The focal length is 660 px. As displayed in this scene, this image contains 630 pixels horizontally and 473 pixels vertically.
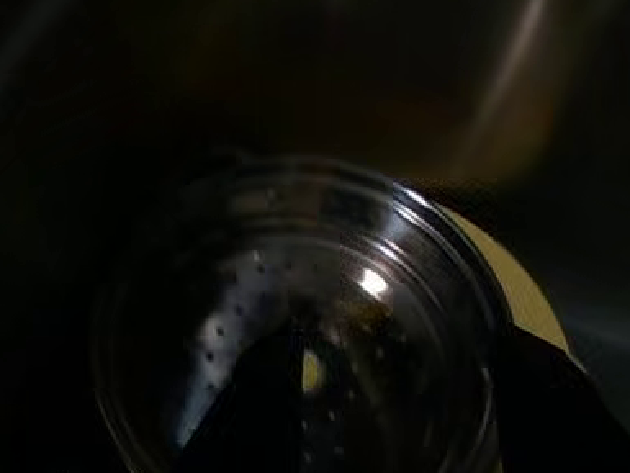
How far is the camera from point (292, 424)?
0.08 m

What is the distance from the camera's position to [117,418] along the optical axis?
0.24 m

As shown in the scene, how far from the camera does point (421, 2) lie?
27.4 cm

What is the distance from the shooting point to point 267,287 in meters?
0.28

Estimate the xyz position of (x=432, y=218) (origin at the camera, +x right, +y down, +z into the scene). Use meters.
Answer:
(0.054, -0.008, 0.299)

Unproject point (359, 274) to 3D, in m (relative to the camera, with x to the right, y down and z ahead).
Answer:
(0.020, 0.017, 0.302)

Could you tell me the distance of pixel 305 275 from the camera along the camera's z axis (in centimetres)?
29.4

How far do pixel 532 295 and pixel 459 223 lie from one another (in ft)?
0.17

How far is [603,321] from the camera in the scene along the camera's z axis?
39.3 cm

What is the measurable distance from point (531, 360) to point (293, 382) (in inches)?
1.28

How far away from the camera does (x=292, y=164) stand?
11.72 inches

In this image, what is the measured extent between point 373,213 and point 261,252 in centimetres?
5.5

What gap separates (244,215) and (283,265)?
29 millimetres

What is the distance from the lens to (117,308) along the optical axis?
0.884ft

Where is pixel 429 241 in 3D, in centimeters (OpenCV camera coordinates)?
(5.3, 0.2, 30.2)

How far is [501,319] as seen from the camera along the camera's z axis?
0.29 m

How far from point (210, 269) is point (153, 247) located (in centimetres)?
2.7
